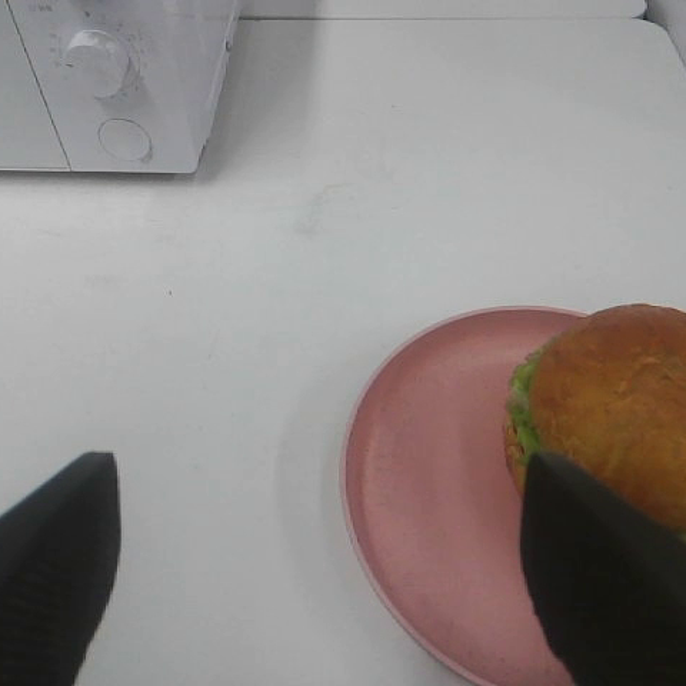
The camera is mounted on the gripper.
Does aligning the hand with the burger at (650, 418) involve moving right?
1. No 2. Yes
2.
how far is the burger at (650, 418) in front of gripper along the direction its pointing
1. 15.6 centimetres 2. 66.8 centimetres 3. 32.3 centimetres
1.
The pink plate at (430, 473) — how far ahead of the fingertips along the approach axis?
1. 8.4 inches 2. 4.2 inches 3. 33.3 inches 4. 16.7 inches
1.
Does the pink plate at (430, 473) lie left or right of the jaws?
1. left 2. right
2.
